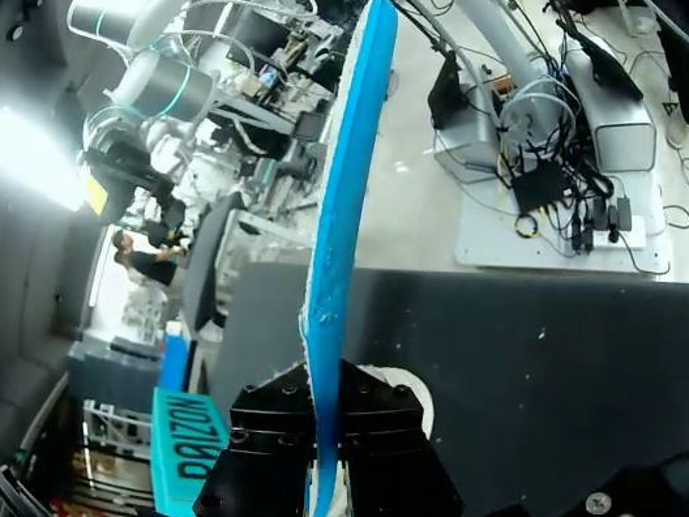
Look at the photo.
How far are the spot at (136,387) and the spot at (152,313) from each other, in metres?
2.84 m
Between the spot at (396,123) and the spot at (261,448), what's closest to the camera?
The spot at (261,448)
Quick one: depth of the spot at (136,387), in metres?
1.29 m
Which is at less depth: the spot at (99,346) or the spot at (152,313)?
The spot at (99,346)
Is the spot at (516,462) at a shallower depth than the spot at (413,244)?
Yes
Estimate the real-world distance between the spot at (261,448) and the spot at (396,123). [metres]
1.88 m
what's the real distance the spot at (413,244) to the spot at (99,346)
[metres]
2.07 m
